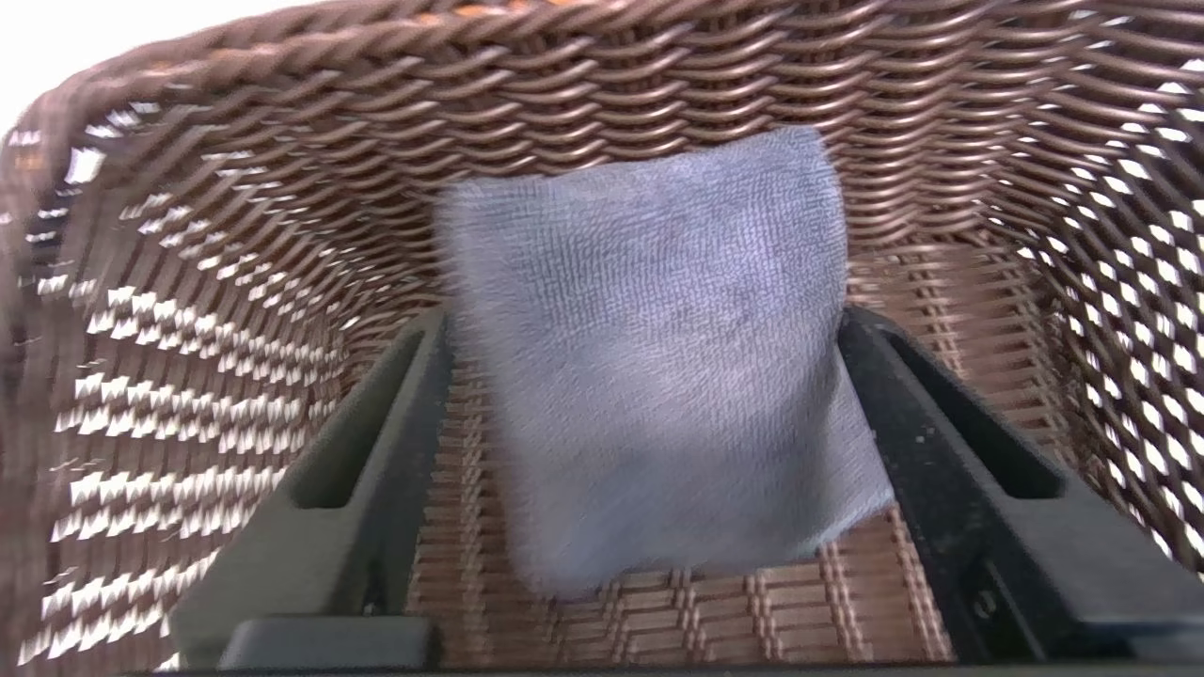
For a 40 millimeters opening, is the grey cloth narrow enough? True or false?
false
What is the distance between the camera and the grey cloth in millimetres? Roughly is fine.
135 millimeters
